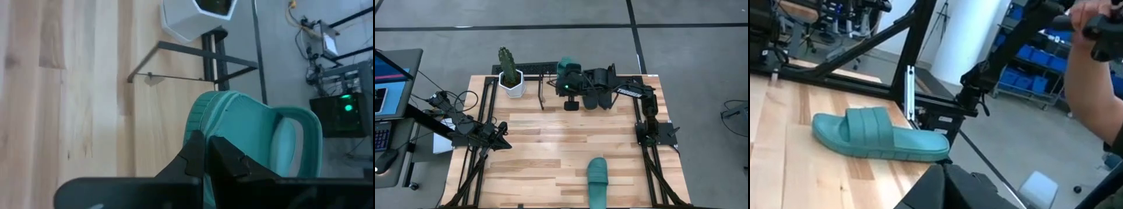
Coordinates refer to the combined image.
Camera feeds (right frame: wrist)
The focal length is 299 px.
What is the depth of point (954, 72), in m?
5.00
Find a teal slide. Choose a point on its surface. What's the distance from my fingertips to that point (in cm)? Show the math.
Where the fingertips would meet: pixel (945, 178), depth ≈ 11.0 cm
Teal slide: pixel (881, 135), depth ≈ 51.6 cm
Ahead = object depth − fingertip depth = 51.6 − 11.0 = 40.6 cm
Right of the fingertips ≈ -7.3 cm
Down from the fingertips ≈ -0.4 cm
Distance = √(ahead² + right² + down²) = √(40.6² + (-7.3)² + (-0.4)²) = 41.3 cm
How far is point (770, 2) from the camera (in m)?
0.60
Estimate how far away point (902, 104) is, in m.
0.83
